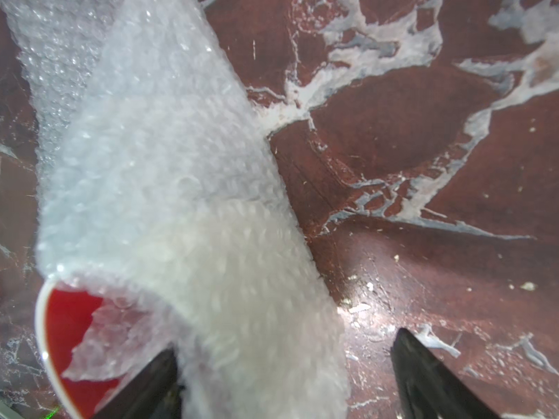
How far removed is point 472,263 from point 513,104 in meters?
0.067

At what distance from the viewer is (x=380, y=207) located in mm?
118

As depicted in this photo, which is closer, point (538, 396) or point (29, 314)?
point (538, 396)

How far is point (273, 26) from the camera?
11.9cm

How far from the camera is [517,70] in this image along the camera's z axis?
0.290 ft

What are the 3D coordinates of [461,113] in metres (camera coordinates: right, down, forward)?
(0.080, -0.039, 0.098)

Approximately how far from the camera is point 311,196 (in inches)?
5.12

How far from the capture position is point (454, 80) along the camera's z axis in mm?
96

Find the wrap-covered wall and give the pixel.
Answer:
(181,217)

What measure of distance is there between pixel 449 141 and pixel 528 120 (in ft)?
0.094

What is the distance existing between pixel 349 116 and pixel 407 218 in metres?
0.056

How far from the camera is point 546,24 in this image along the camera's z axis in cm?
8.3

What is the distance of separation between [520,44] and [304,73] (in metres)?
0.089

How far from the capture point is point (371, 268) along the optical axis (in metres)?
0.127

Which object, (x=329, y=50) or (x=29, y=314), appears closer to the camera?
(x=329, y=50)

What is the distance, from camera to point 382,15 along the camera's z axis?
0.101 metres

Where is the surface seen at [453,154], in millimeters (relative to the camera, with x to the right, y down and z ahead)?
(80, -24, 102)

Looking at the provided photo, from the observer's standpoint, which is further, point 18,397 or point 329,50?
point 18,397
